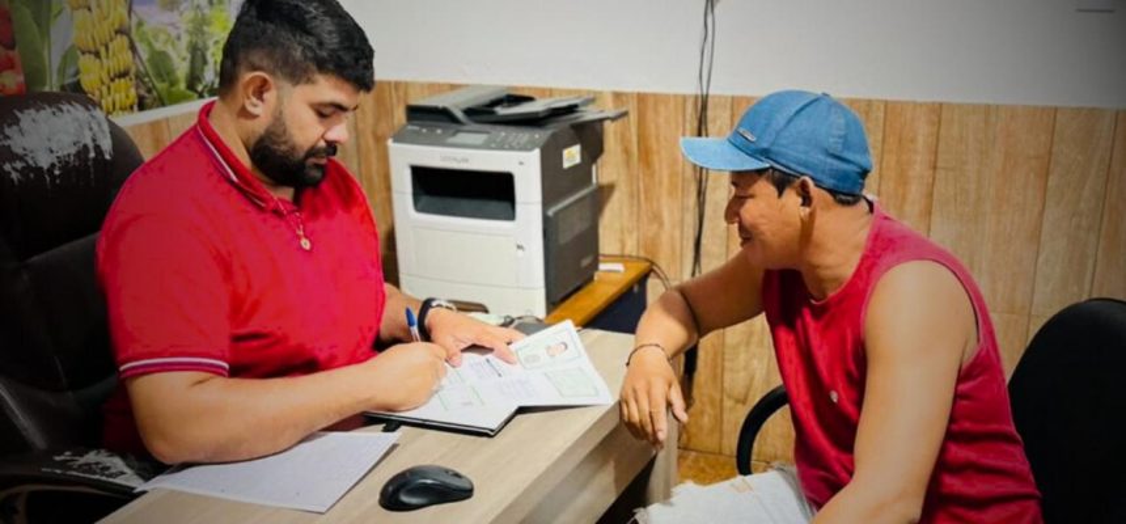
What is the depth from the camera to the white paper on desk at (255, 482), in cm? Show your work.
Opposite edges: (147, 490), (387, 432)
Real size across the view ≈ 33.2 cm
Size in pixels = √((387 - 147)² + (490 - 432)²) = 247 px
Focal length ≈ 890 px
Depth = focal length · real size / size in pixels = 890 · 33.2 / 247 = 119.6 cm
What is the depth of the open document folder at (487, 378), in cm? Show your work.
Opposite edges: (368, 415), (584, 345)
Real size across the view ≈ 37.0 cm
Size in pixels = √((584 - 368)² + (415 - 345)²) = 227 px
Depth = focal length · real size / size in pixels = 890 · 37.0 / 227 = 145.1 cm
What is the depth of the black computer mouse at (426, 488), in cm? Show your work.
Opposite edges: (378, 500), (473, 482)
Real size across the view ≈ 12.3 cm
Size in pixels = √((473 - 378)² + (500 - 482)²) = 97 px
Depth = focal length · real size / size in pixels = 890 · 12.3 / 97 = 112.9 cm
